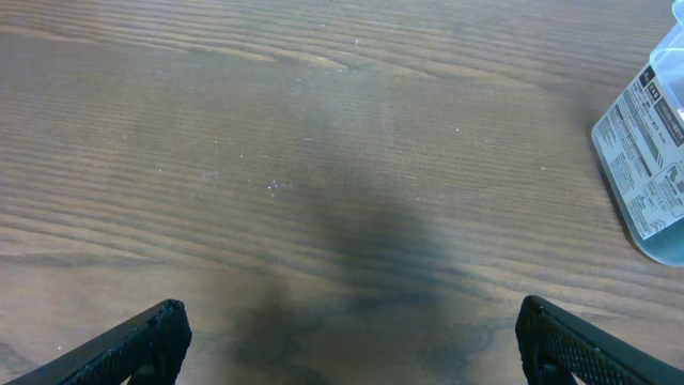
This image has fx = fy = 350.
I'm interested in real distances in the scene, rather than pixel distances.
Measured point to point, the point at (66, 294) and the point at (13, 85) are 8 inches apart.
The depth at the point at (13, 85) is 11 inches.
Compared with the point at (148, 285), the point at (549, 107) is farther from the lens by 3 inches.
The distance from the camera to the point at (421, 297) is 8 inches.
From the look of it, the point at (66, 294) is 7 inches from the camera.
